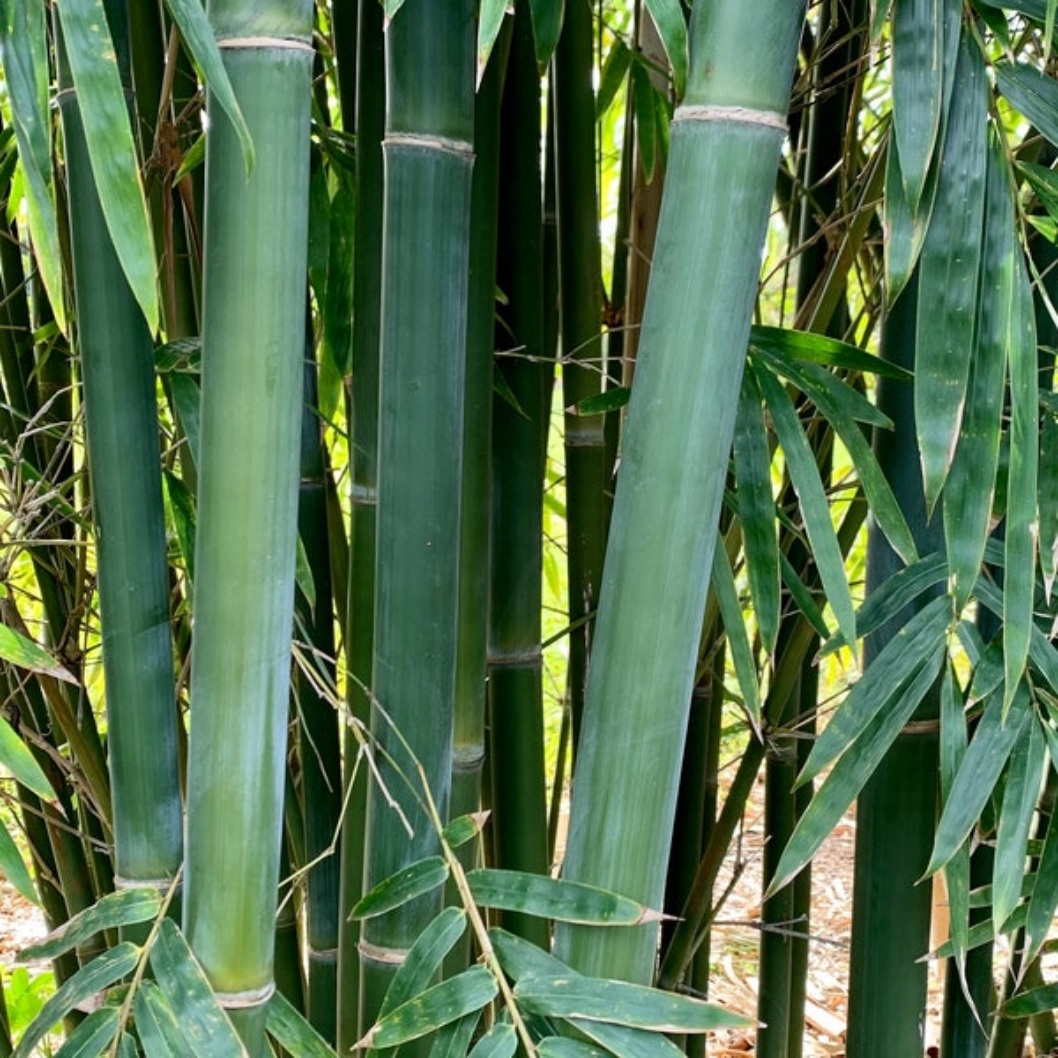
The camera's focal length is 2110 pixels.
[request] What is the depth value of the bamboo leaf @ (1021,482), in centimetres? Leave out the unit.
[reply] 101.0
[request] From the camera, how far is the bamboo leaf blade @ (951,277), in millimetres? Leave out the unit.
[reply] 997
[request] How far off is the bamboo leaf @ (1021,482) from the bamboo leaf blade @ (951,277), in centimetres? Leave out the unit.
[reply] 10.4
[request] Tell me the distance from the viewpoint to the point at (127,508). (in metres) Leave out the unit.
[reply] 1.021
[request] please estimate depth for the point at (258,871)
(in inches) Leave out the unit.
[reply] 37.7
